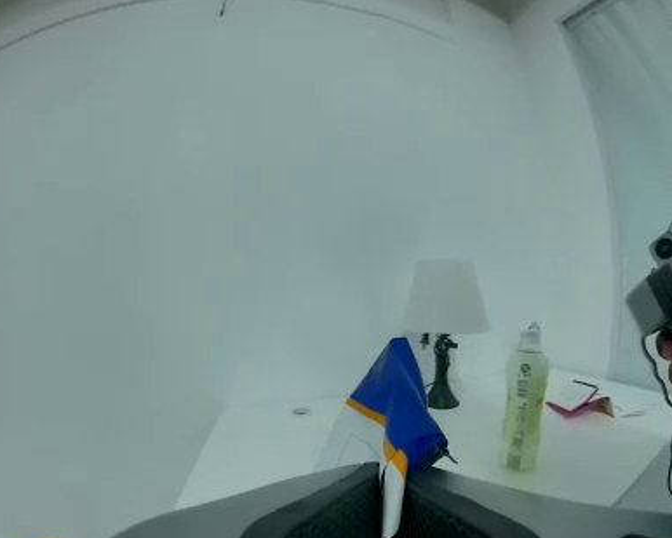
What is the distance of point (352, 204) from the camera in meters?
0.723

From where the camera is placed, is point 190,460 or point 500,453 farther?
point 190,460

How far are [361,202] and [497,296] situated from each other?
0.541m

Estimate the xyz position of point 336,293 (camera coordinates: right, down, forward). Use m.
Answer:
(0.002, 0.063, 0.687)

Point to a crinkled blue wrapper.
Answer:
(396, 392)

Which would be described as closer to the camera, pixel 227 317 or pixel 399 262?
pixel 227 317

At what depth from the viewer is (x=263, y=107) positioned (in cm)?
70.8

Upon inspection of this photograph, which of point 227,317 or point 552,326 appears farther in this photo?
point 552,326

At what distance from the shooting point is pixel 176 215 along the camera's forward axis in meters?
0.632

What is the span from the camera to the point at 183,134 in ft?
2.153

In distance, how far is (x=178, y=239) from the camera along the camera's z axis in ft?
2.057

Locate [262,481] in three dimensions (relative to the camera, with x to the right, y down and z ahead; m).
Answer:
(-0.118, 0.294, 0.298)

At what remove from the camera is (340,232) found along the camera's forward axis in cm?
70.9

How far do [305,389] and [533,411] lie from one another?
1.741 ft

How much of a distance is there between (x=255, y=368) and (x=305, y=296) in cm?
22.1

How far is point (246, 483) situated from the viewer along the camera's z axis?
0.293m

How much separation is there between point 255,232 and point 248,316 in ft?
0.675

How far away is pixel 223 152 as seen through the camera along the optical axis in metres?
0.672
